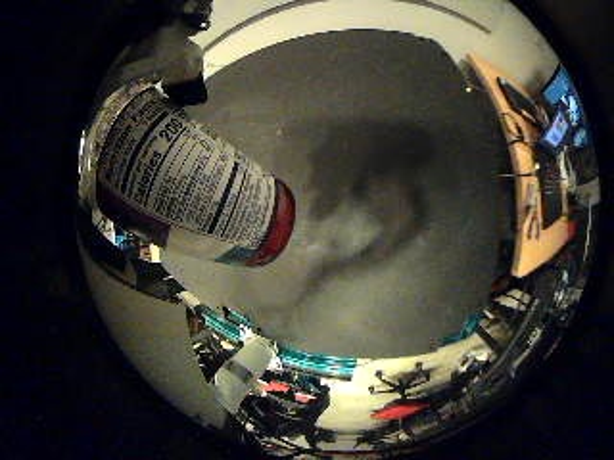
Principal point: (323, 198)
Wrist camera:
Depth reading at the spot at (346, 169)? Answer: The depth at the spot at (346, 169) is 240 millimetres.
Figure out whether the spot at (434, 115) or the spot at (256, 131) is nearer the camera. Answer: When the spot at (256, 131) and the spot at (434, 115) are compared by distance to the camera, the closer is the spot at (434, 115).
In this image, which is closer: the spot at (332, 179) or the spot at (392, 248)? Answer: When the spot at (332, 179) and the spot at (392, 248) are compared by distance to the camera, the closer is the spot at (392, 248).
From the camera, how far is the spot at (350, 234)? Answer: Along the camera's viewing axis, the spot at (350, 234) is 217 millimetres out.
What's the as-the-crow-flies distance from the spot at (256, 131) to the spot at (350, 234)? Answer: The direct distance between the spot at (256, 131) and the spot at (350, 234) works out to 297 millimetres.
How far is the spot at (361, 280) from me, looking through this camera? Answer: The distance from the camera to the spot at (361, 280) is 202 millimetres.
